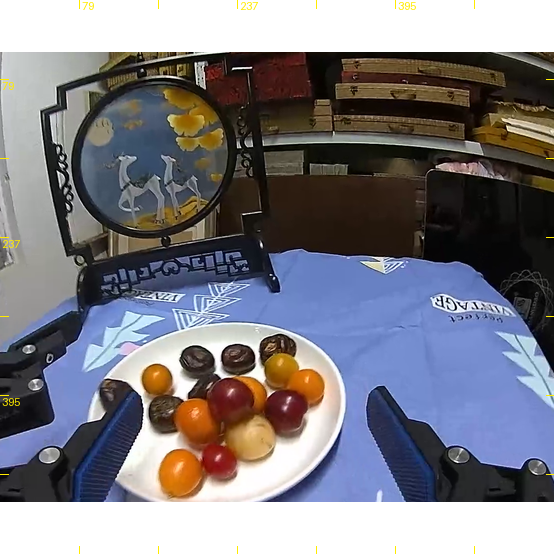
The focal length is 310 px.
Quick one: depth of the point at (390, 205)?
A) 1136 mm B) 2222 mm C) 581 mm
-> A) 1136 mm
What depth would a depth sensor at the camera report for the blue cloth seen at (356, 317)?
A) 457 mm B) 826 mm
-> A) 457 mm
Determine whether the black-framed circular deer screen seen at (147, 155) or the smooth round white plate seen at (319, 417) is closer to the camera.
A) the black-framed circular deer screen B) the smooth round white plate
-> B) the smooth round white plate
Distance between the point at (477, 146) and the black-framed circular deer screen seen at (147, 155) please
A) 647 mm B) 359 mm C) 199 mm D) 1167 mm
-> D) 1167 mm
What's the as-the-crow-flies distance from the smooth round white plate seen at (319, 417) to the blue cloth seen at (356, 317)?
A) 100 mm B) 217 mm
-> B) 217 mm
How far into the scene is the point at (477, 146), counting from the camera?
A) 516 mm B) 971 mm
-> B) 971 mm
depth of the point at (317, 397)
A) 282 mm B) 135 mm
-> A) 282 mm
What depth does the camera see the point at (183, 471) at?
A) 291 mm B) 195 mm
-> B) 195 mm
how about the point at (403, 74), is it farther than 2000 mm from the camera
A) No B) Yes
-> A) No
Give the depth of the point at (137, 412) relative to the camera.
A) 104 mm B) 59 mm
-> A) 104 mm
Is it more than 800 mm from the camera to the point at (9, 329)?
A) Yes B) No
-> A) Yes
